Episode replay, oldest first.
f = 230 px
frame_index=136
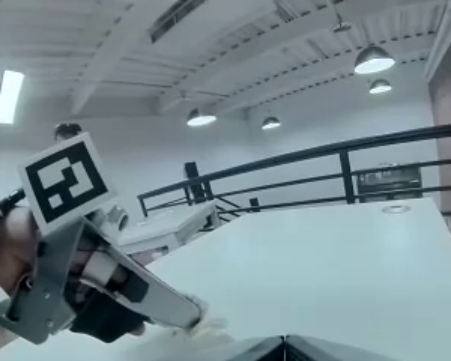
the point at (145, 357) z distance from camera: 0.2 m
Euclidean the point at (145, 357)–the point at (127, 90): 5.0 m
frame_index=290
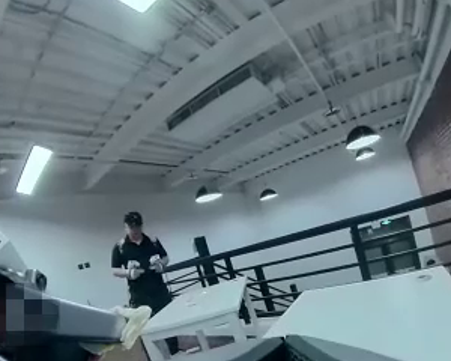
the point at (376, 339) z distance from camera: 0.4 m
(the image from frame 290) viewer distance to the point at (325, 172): 5.4 m
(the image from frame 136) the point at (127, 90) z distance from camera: 4.4 m
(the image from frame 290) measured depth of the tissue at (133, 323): 0.2 m
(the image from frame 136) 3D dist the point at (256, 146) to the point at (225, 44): 3.7 m
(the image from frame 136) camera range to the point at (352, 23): 2.5 m
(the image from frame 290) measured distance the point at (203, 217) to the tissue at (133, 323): 5.9 m
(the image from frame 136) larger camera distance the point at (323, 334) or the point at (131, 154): the point at (131, 154)
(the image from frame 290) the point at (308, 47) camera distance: 2.4 m
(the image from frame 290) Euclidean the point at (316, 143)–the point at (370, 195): 1.9 m
